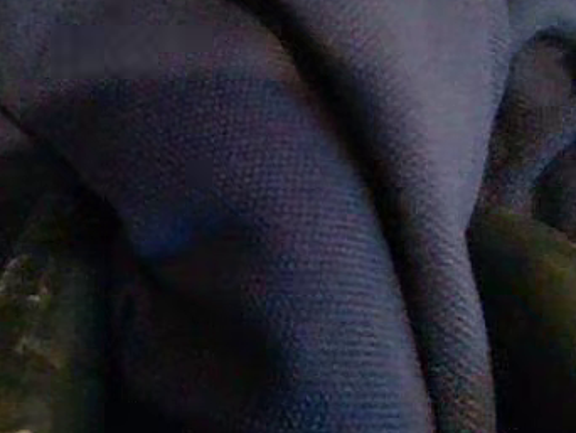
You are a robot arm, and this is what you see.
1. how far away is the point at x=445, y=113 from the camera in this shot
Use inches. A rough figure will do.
About 3 in
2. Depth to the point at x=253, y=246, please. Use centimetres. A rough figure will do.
About 6 cm
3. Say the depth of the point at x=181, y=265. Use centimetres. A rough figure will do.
About 7 cm
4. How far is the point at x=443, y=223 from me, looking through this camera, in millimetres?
About 69 mm
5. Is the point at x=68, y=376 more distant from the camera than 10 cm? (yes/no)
No
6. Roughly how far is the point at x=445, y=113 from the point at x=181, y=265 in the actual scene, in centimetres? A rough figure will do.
About 3 cm
